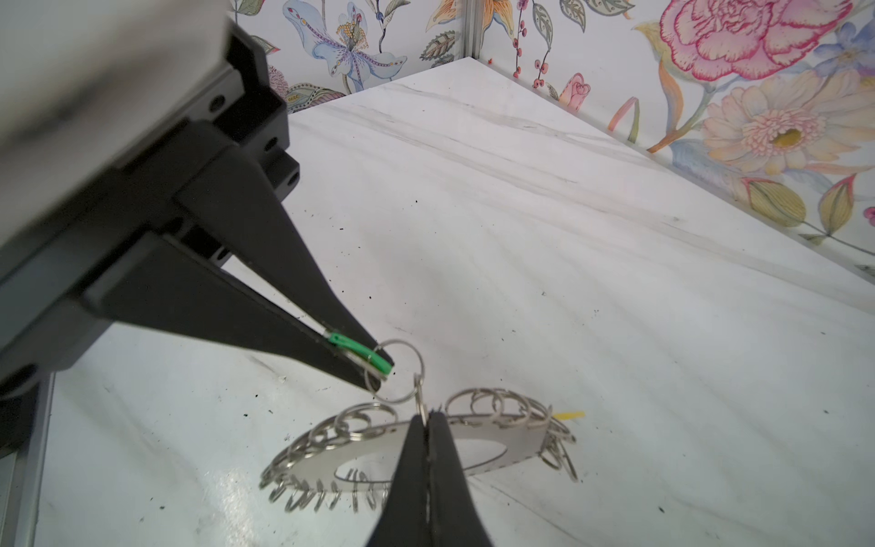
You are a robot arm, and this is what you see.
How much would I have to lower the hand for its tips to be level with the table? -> around 162 mm
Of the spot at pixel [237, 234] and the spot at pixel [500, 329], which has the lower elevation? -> the spot at pixel [500, 329]
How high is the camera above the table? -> around 267 mm
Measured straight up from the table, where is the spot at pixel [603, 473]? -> around 0 mm
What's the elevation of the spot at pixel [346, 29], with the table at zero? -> around 77 mm
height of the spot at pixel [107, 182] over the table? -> around 224 mm
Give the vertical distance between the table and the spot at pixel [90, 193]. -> around 224 mm
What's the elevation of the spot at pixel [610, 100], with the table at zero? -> around 20 mm
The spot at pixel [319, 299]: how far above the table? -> around 187 mm
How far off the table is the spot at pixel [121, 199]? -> around 221 mm
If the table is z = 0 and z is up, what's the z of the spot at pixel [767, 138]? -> around 57 mm
